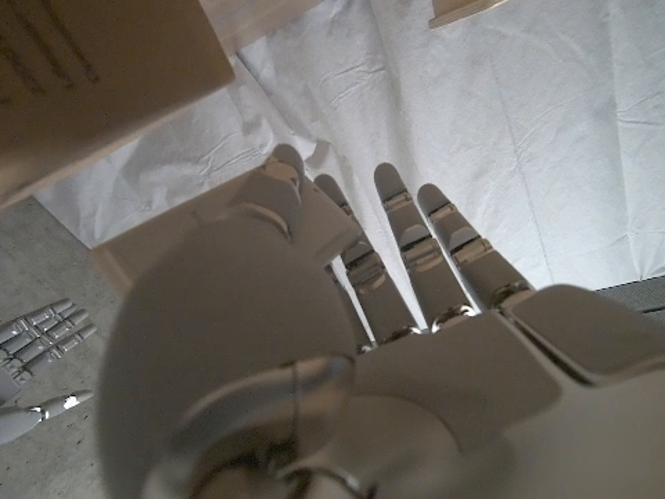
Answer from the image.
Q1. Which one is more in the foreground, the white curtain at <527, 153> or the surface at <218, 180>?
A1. It looks like the white curtain at <527, 153> is nearer.

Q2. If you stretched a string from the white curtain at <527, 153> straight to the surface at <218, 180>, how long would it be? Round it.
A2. Approximately 0.76 metres.

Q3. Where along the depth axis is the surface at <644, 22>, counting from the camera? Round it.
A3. Depth: 0.53 metres.

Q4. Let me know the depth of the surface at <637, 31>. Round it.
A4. Maybe 0.54 metres.

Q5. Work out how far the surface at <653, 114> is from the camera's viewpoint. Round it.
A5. The surface at <653, 114> sits about 0.59 metres away.

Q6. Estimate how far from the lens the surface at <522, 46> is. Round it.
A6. 0.58 metres from the camera.

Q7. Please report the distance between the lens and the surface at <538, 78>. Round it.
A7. Maybe 0.60 metres.

